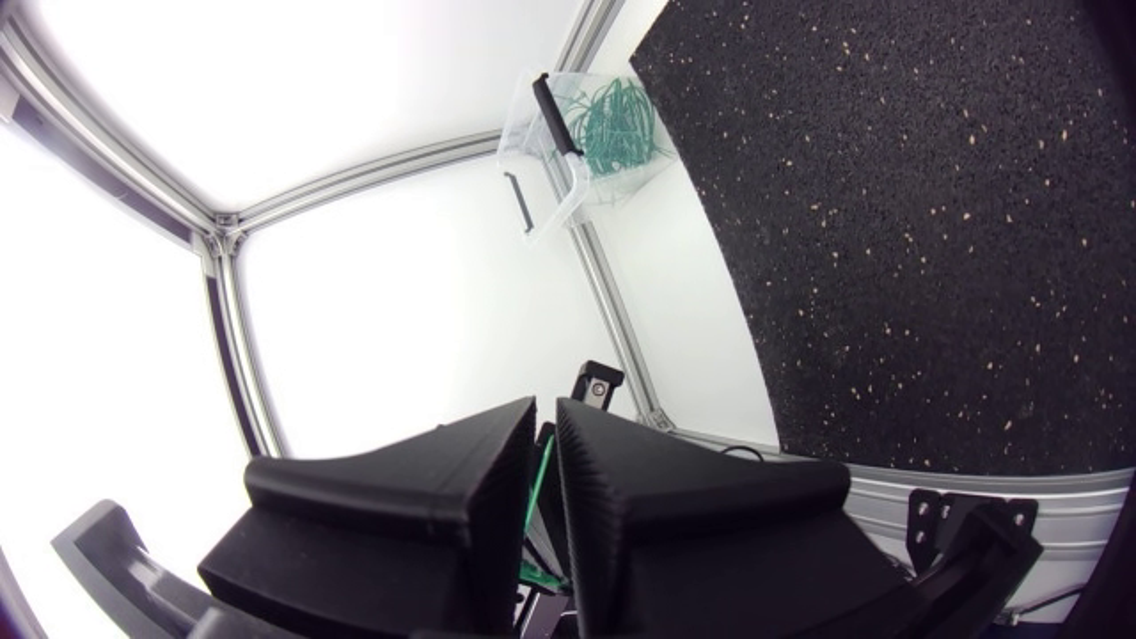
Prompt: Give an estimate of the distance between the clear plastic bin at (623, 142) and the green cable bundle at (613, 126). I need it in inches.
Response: The distance of the clear plastic bin at (623, 142) from the green cable bundle at (613, 126) is about 1.2 inches.

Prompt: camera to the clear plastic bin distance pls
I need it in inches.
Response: From the lens, the clear plastic bin is about 20.7 inches away.

